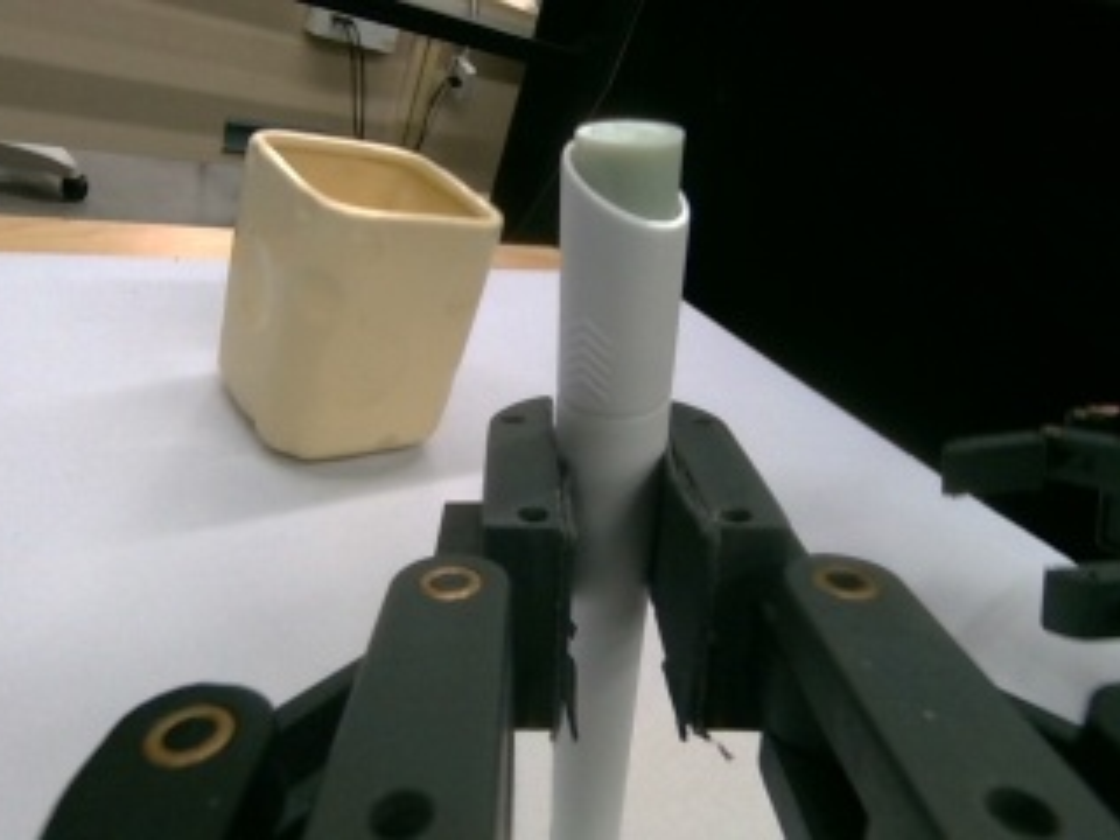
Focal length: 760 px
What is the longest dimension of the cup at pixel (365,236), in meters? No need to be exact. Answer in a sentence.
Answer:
At its longest, the cup at pixel (365,236) measures roughly 0.13 m.
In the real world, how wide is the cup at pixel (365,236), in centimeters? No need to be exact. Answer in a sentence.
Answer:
Side to side, the width of the cup at pixel (365,236) is about 9 cm.
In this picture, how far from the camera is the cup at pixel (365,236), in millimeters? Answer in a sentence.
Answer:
Along the camera's viewing axis, the cup at pixel (365,236) is 252 mm out.
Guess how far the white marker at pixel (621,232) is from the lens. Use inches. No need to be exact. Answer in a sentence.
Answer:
From the lens, the white marker at pixel (621,232) is about 3 in away.
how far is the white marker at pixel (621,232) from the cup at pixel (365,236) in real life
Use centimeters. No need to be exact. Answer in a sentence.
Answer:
The estimated distance from the white marker at pixel (621,232) to the cup at pixel (365,236) is 19 cm.
